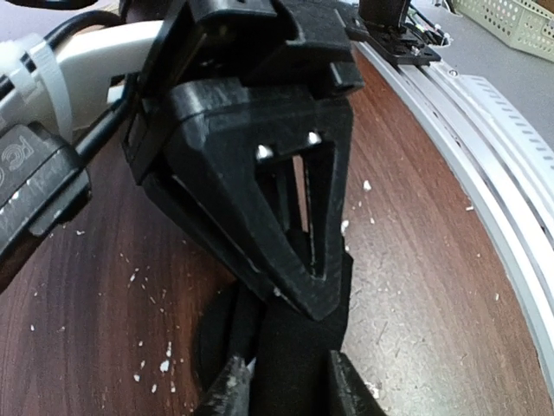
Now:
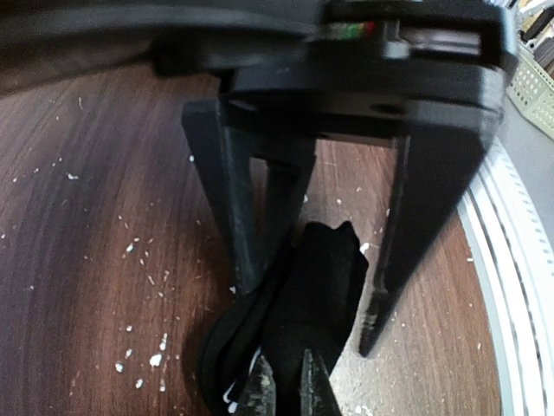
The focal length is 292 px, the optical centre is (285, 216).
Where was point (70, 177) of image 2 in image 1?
[78, 233]
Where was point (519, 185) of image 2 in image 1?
[516, 117]
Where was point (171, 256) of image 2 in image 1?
[166, 277]
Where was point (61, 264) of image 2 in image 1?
[82, 304]
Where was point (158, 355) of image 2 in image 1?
[166, 361]
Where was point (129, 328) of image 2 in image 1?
[140, 343]
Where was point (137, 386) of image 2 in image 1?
[153, 391]
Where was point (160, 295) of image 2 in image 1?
[161, 310]
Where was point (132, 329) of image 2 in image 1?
[143, 344]
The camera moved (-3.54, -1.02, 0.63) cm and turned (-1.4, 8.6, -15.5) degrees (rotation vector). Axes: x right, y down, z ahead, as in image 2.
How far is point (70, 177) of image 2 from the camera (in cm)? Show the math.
In image 1: (78, 233)
Lens distortion: too large to triangulate
Estimated depth ≈ 12.3 cm
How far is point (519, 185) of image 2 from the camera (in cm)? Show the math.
In image 1: (516, 117)
Lens distortion: too large to triangulate
Estimated depth ≈ 23.9 cm
